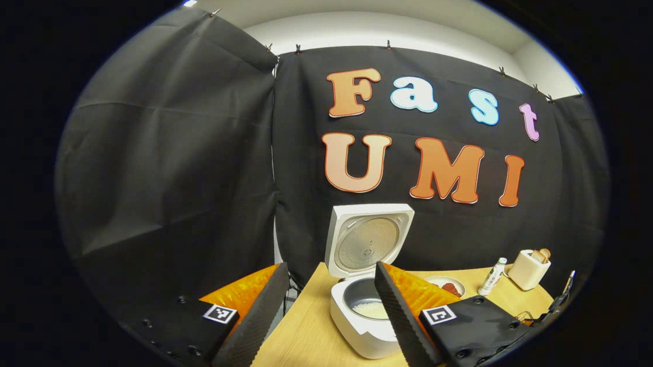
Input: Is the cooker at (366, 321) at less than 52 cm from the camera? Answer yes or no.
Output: Yes
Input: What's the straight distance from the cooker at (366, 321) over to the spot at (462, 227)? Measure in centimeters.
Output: Approximately 71.4 cm
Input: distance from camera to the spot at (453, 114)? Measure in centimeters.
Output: Approximately 69.4 cm
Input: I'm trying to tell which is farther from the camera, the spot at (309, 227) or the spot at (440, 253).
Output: The spot at (309, 227)
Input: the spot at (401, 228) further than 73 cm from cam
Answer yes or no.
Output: No
